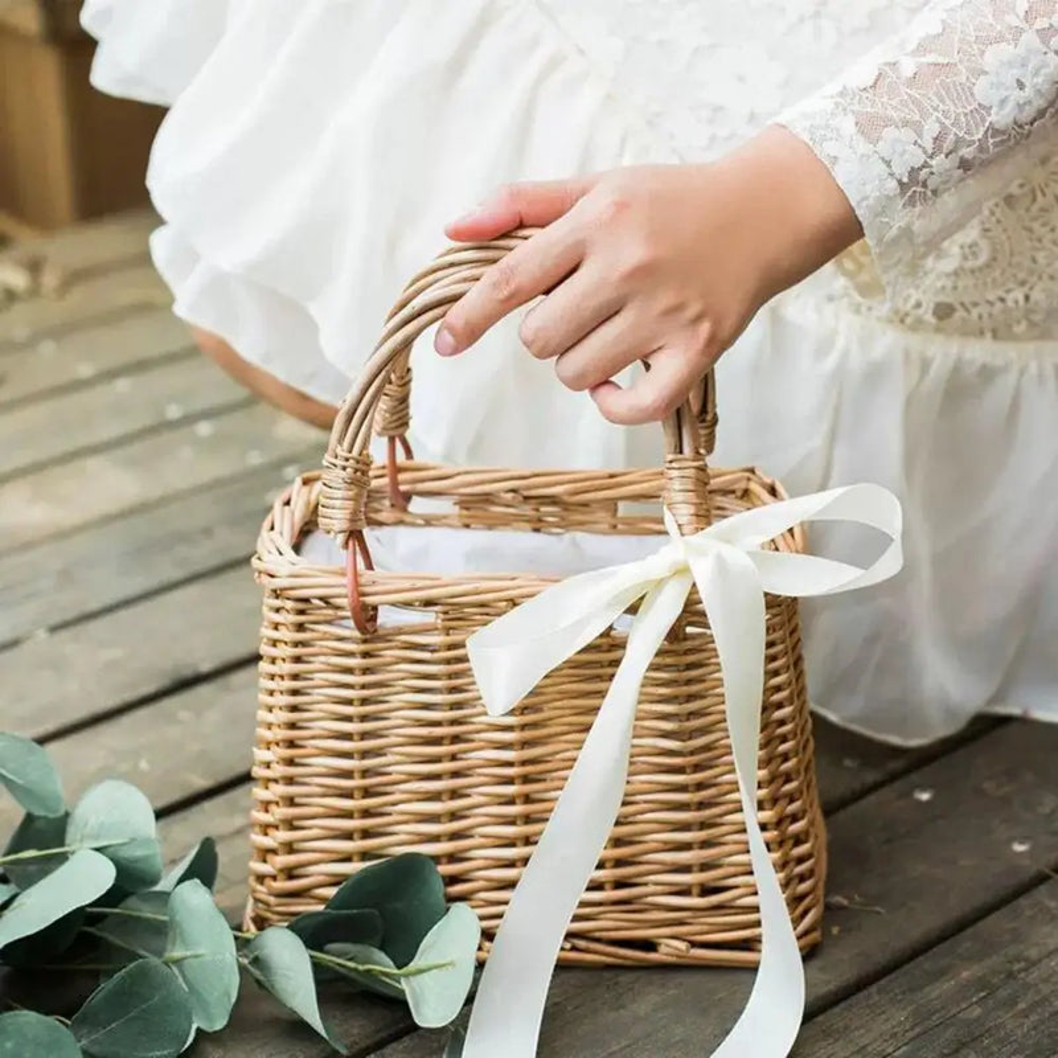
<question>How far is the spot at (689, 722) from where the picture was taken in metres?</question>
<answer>0.985 m</answer>
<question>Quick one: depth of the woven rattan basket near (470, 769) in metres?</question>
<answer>0.988 m</answer>
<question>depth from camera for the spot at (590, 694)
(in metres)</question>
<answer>0.985 m</answer>
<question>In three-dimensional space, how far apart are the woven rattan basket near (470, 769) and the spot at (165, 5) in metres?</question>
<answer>0.396 m</answer>
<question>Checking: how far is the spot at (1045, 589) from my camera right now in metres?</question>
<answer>1.179 m</answer>
